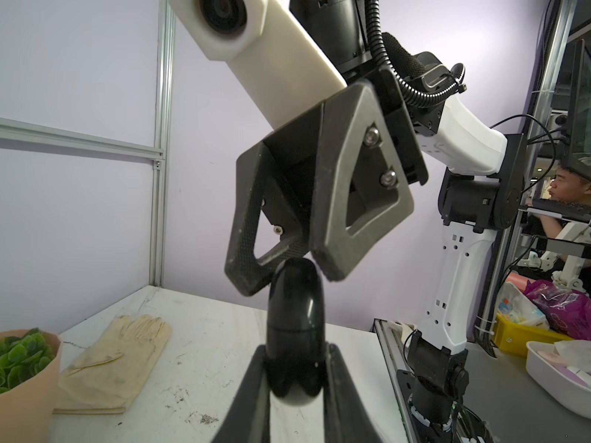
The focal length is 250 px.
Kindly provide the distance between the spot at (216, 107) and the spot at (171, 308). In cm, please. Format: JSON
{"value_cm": 55.0}
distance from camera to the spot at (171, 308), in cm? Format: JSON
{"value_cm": 68.6}
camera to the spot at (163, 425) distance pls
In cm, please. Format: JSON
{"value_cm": 38.6}
